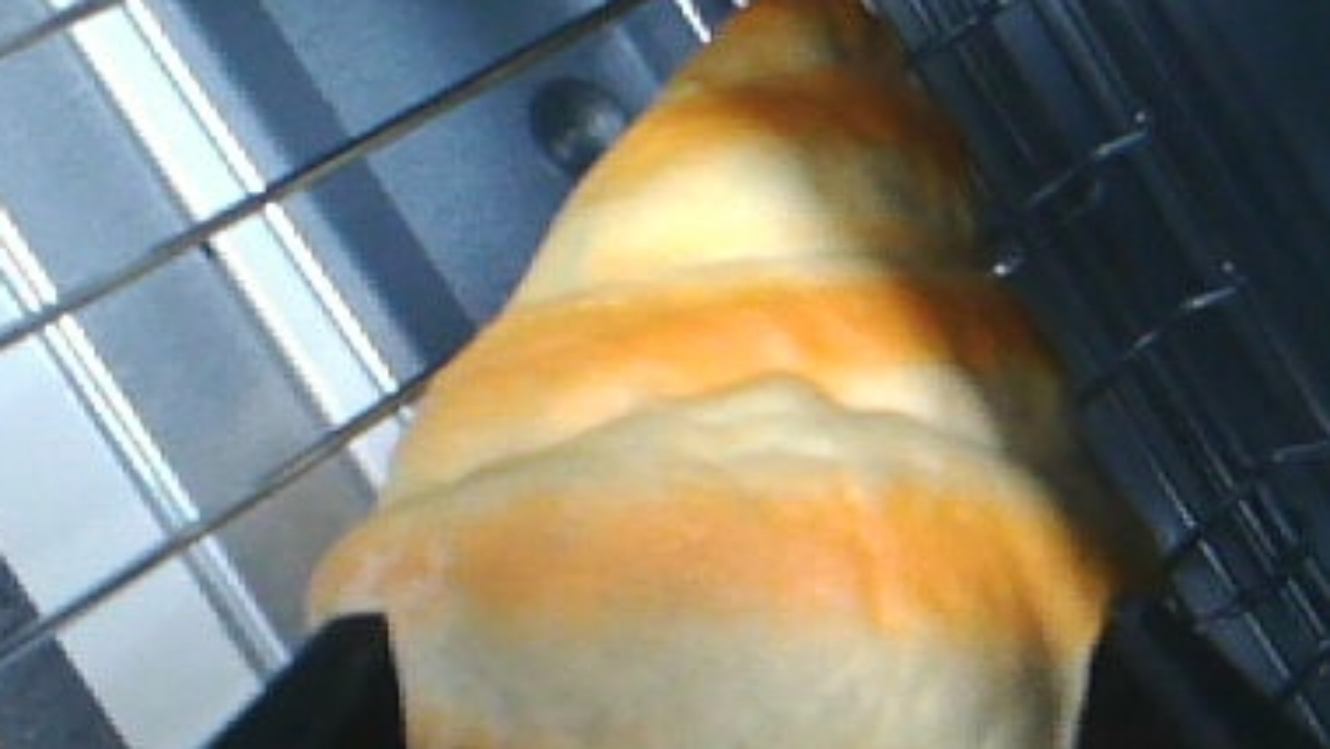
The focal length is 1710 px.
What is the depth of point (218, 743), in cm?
9.4
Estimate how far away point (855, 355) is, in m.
0.14
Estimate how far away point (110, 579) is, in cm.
17.7
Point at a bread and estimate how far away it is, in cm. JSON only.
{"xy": [740, 565], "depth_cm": 12.6}
